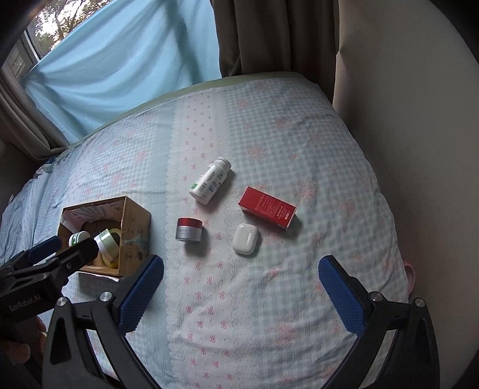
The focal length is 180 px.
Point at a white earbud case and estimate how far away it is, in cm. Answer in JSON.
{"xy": [245, 238], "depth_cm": 33.5}
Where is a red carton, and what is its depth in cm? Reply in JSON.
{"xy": [267, 207], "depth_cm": 32.8}
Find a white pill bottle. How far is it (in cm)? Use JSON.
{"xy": [211, 181], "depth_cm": 37.0}
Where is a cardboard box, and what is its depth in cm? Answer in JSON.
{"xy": [135, 221], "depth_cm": 34.3}
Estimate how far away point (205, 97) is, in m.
0.549
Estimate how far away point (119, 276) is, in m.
0.271
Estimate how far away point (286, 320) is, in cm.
26.8
